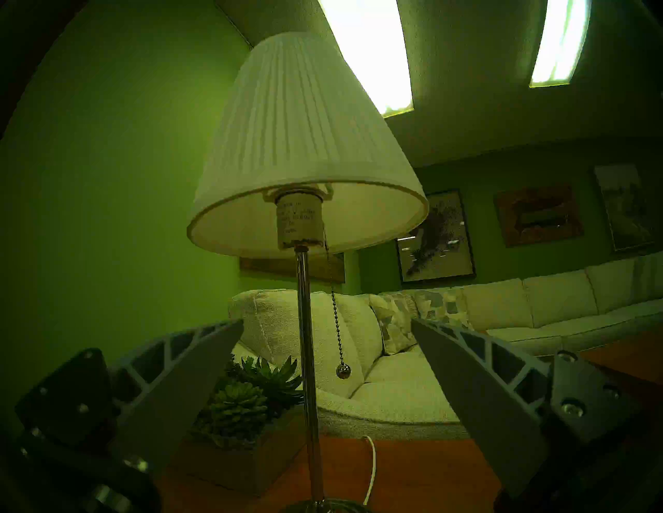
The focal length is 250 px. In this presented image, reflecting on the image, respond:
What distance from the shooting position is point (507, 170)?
8.300 feet

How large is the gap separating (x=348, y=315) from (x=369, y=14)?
1.738 m

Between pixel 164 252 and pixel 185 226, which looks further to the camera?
pixel 185 226

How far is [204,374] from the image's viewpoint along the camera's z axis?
0.080 meters

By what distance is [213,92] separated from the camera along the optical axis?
1.052 metres

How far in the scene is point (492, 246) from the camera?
8.164 ft

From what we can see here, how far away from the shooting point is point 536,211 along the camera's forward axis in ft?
7.715

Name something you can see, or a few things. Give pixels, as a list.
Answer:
- thin beaded metal string [337, 323]

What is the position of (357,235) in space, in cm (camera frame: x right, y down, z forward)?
(3.8, -2.5, 32.1)

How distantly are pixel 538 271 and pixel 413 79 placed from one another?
7.098 ft

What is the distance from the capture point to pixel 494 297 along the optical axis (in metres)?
2.134

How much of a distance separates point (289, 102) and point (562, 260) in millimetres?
3143

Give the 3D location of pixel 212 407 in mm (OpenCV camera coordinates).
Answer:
(-177, 236, 358)

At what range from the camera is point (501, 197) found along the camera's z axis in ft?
8.258

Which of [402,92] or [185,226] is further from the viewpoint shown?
[402,92]

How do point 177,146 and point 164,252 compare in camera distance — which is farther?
point 177,146

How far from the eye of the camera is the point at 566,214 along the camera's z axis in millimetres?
2222

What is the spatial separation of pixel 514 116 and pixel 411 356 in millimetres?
2383
